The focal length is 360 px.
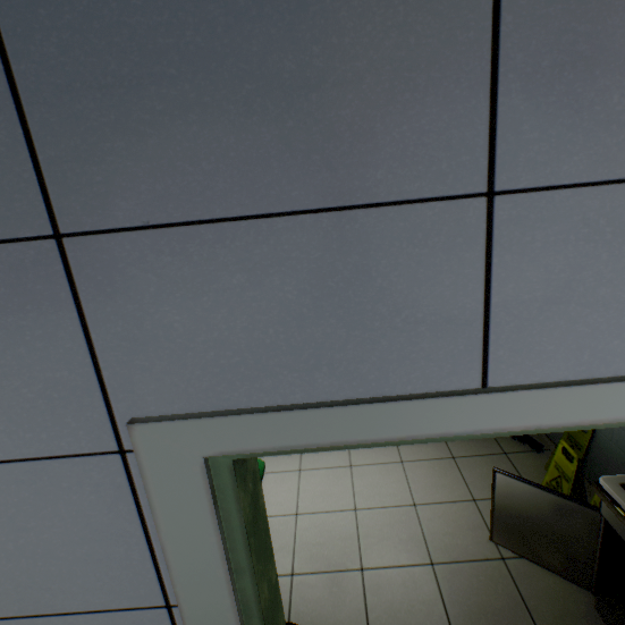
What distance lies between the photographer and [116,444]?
849mm

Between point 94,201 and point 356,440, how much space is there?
71 cm

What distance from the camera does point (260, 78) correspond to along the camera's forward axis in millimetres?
597

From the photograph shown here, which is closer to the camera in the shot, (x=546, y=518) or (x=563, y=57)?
(x=563, y=57)

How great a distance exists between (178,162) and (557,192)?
69cm

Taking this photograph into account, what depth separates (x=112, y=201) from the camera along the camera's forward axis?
0.67m

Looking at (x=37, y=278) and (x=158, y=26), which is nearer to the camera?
(x=158, y=26)

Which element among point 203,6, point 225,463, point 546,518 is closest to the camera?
point 203,6

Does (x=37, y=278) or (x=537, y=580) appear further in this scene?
(x=537, y=580)

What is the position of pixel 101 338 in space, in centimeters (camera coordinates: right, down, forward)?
(-43, 5, 76)

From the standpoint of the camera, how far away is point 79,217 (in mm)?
682

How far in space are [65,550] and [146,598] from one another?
244mm

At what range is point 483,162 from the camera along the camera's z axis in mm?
632

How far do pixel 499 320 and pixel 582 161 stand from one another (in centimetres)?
32

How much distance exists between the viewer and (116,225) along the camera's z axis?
69 centimetres

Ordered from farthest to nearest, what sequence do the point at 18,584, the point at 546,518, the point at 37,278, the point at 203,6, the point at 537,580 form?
the point at 537,580 → the point at 546,518 → the point at 18,584 → the point at 37,278 → the point at 203,6

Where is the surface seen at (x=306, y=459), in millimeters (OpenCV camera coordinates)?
(-51, 1488, 3783)

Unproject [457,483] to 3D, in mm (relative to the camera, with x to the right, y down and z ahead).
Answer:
(1297, 1516, 3283)

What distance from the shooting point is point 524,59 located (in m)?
0.58

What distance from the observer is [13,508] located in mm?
916

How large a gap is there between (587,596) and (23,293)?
3369 millimetres

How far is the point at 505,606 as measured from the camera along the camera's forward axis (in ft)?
7.75

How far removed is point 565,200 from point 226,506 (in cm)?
98
